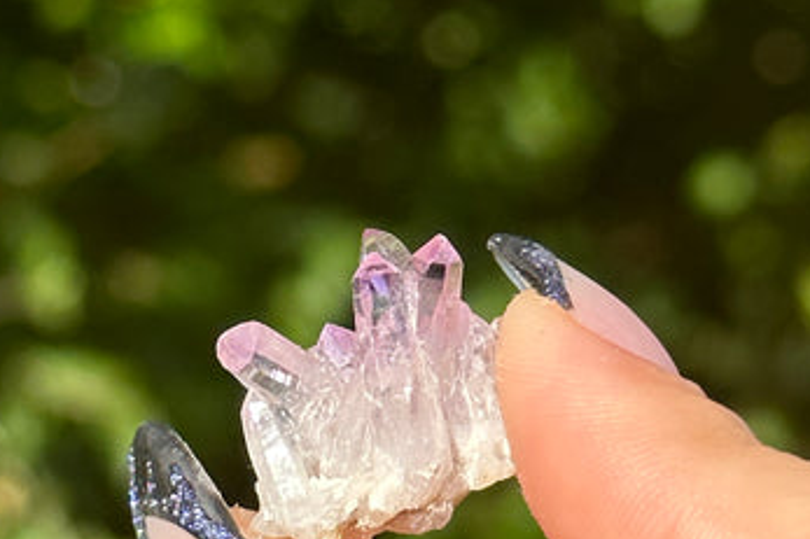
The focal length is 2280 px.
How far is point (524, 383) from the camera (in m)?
0.14
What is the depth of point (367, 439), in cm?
14.5
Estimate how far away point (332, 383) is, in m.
0.15
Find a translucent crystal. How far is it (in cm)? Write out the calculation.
Location: (374, 404)
Opposite edges: (290, 537), (461, 260)
Size in pixels = sqrt((461 - 290)^2 + (537 - 260)^2) = 326 px
Real size: about 2.1 cm
Depth = focal length * real size / size in pixels = 2280 * 2.1 / 326 = 14.7 cm
